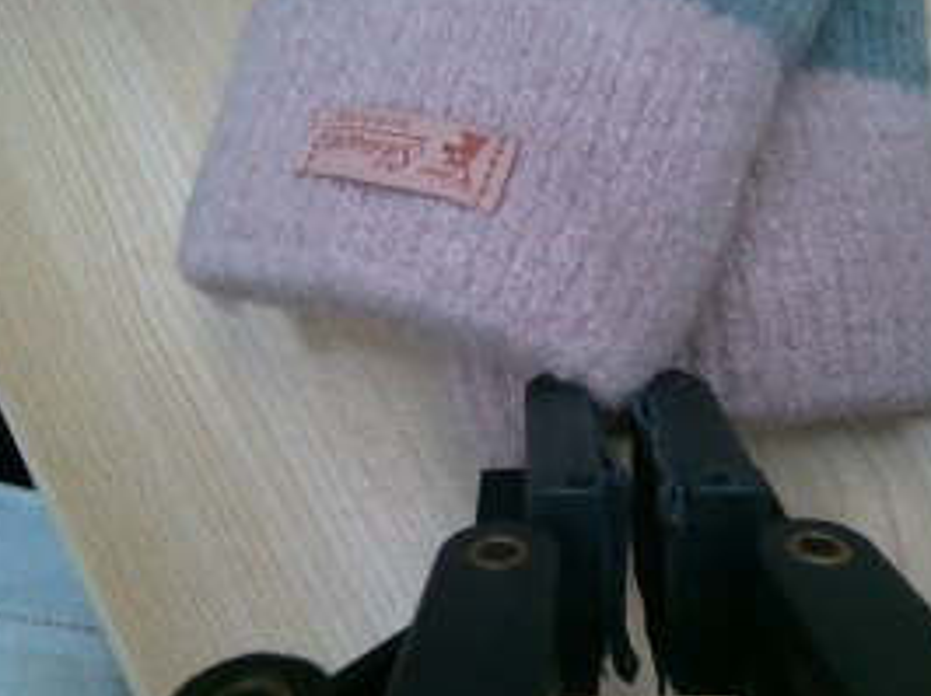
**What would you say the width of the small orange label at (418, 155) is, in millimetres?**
11 mm

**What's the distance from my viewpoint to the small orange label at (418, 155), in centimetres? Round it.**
11 cm

